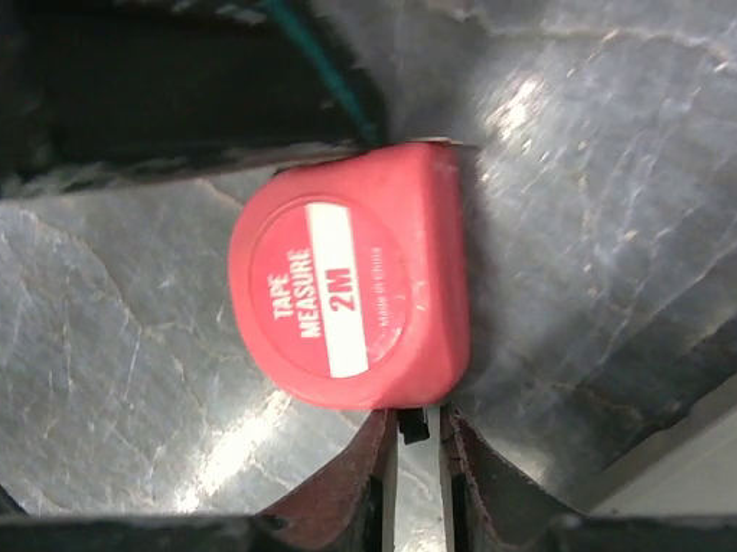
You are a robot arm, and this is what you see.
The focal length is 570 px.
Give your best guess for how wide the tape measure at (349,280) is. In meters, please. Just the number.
0.058
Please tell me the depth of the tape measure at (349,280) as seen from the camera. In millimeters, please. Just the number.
128
